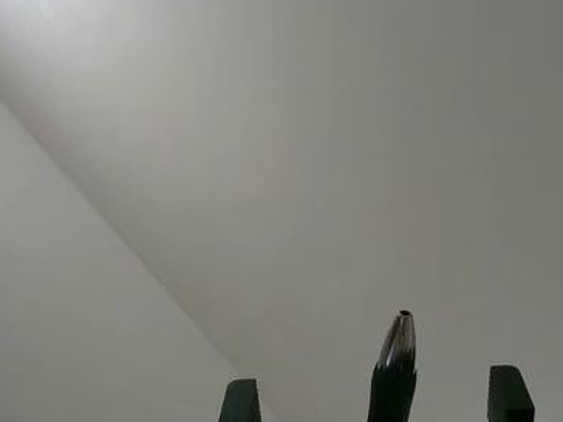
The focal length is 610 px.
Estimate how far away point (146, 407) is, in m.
0.807
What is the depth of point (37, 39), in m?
0.727
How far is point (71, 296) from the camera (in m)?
0.823
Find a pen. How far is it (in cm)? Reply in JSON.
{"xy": [388, 404], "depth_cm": 16.2}
